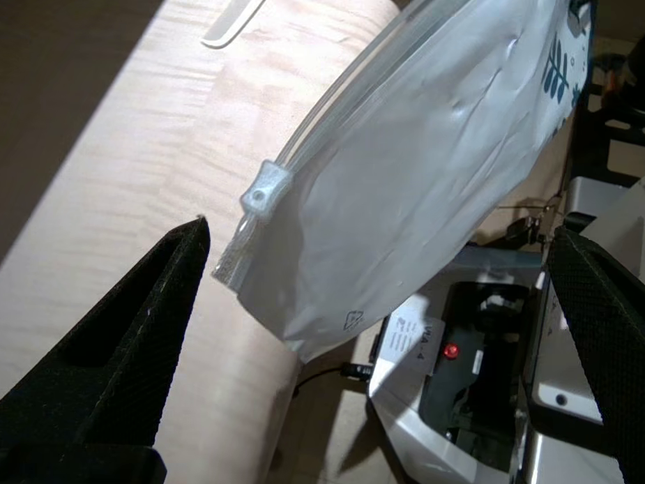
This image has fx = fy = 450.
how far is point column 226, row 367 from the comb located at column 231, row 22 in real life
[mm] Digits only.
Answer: 304
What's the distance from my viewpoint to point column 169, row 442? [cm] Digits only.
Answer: 27.6
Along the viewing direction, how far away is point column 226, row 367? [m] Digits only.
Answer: 0.295
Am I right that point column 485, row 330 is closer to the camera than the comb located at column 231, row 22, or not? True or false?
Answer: False
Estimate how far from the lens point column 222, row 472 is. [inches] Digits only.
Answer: 10.8
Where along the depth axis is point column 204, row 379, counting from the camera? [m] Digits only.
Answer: 0.292
